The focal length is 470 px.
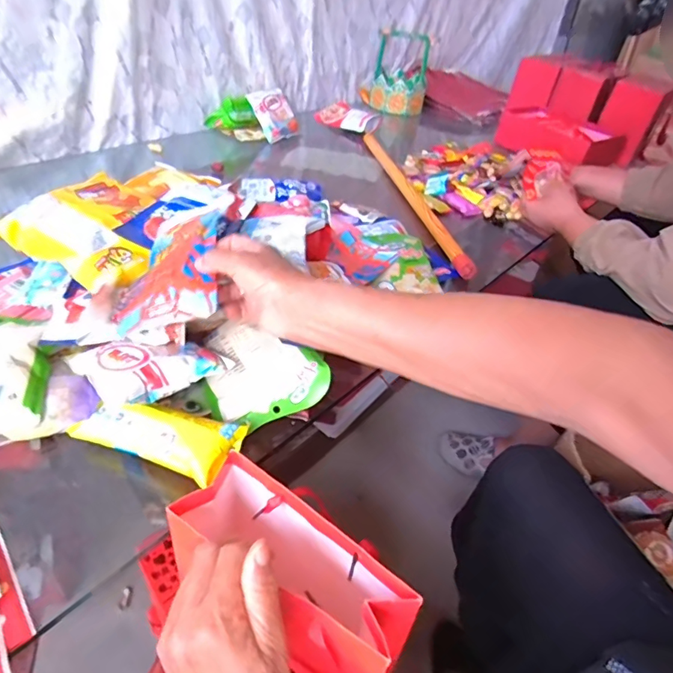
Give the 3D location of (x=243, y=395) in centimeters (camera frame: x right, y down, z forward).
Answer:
(-9.5, 5.9, 48.1)

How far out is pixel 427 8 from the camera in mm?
1494

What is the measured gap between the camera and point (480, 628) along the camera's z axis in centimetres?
57.7

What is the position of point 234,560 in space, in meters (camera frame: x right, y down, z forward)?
(-0.064, 0.140, 0.297)

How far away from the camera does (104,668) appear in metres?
0.71

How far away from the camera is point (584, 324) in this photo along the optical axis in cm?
29.2

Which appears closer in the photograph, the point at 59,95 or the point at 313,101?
the point at 59,95

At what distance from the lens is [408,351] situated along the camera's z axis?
0.34 metres

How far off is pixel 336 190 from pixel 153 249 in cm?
63.1

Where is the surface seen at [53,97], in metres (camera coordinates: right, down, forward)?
(-0.516, -0.436, 0.865)

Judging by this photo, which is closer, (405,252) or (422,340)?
(422,340)

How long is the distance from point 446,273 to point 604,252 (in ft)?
0.80

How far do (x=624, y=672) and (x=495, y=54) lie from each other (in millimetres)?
2135

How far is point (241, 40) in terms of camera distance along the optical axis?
109.8 cm

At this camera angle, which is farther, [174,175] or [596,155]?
[596,155]

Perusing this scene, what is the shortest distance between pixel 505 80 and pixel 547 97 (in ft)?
2.63

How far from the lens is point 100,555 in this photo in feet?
2.58

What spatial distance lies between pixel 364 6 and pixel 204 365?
130.0cm

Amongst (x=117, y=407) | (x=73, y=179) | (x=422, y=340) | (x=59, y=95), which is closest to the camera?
(x=422, y=340)

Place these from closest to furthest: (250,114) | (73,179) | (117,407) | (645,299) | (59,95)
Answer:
(117,407)
(645,299)
(59,95)
(73,179)
(250,114)

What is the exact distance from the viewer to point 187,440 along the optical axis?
415mm

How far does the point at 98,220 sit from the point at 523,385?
0.48m

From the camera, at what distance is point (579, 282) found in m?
0.81
